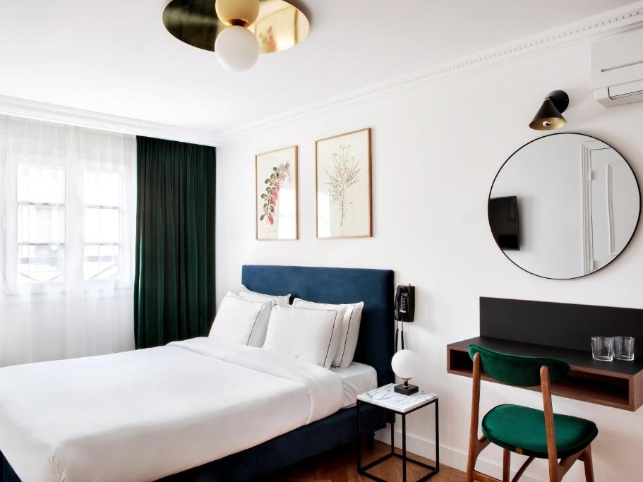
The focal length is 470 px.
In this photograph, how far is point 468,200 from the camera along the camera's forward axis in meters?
2.96

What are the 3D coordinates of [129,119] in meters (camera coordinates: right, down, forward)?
(-1.72, -1.09, 4.20)

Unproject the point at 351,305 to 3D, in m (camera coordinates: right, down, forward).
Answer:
(0.22, 0.46, 3.38)

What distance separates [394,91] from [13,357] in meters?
3.63

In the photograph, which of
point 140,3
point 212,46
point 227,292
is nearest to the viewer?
point 140,3

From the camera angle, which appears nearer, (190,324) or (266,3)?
(266,3)

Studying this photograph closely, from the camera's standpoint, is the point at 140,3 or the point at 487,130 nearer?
the point at 140,3

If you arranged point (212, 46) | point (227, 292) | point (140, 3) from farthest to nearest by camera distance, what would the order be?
point (227, 292) → point (212, 46) → point (140, 3)

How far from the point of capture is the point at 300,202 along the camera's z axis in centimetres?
406

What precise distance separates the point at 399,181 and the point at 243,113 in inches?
63.0

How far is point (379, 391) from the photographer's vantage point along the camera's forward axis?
295cm

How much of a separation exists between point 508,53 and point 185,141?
3.12 meters

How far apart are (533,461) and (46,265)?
3.86 meters

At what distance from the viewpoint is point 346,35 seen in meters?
2.59

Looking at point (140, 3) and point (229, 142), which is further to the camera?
point (229, 142)

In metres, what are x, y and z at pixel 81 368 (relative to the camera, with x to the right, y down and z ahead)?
(-1.59, 0.84, 3.11)

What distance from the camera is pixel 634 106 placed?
2.35m

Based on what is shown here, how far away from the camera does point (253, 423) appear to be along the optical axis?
8.13 feet

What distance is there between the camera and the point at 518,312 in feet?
8.90

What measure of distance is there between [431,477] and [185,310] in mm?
2820

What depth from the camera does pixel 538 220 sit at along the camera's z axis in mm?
2660

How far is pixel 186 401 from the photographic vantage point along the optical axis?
8.11 ft

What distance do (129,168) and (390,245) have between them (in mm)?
2637
